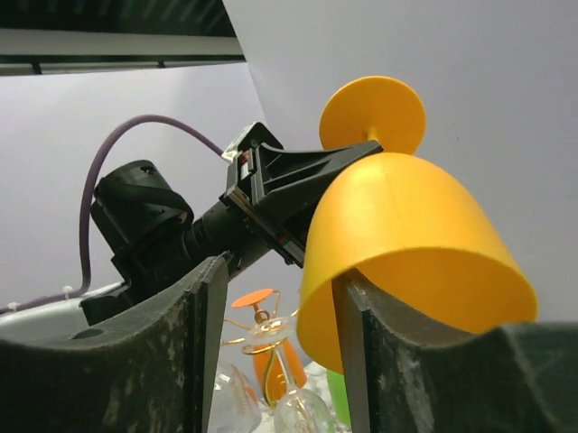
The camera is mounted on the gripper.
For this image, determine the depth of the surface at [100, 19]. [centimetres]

249.9cm

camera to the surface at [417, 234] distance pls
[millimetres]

112mm

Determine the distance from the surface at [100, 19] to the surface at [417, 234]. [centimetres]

312.0cm

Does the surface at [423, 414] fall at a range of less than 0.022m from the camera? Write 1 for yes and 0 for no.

0

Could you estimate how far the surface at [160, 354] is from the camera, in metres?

0.075m

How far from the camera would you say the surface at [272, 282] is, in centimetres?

106.1cm

